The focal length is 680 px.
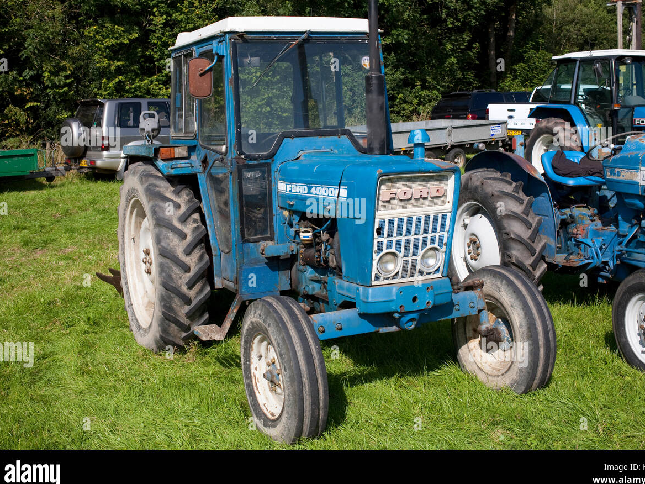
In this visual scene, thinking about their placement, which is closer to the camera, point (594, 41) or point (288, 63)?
point (288, 63)

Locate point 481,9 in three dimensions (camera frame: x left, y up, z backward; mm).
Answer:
(-6011, 8792, -25357)

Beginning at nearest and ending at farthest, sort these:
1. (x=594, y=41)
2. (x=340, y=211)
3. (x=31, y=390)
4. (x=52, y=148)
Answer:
1. (x=340, y=211)
2. (x=31, y=390)
3. (x=52, y=148)
4. (x=594, y=41)

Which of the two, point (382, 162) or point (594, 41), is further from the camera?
point (594, 41)

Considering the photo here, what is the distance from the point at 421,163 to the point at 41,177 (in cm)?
1187

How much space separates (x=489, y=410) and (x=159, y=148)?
10.3ft

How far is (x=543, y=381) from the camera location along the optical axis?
13.9 feet

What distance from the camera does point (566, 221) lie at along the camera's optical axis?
6104 millimetres

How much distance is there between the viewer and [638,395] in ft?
14.3

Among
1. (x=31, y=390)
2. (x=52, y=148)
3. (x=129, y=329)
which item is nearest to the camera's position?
(x=31, y=390)

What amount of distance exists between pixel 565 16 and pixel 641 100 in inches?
1033

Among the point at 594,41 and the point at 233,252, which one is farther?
the point at 594,41

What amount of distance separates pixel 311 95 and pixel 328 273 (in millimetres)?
1289

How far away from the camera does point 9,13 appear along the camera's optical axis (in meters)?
17.9

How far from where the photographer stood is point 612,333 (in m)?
5.41

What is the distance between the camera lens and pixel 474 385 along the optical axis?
4.50 metres

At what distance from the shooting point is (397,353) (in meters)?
5.14

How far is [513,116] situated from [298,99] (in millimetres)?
13635

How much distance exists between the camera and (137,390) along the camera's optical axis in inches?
186

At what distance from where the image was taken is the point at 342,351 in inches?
209

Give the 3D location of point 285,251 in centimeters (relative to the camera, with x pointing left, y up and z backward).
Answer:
(25, -7, -460)

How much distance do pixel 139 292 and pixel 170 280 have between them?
1.21 meters

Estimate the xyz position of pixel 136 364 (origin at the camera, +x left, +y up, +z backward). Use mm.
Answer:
(1420, -932, -5188)
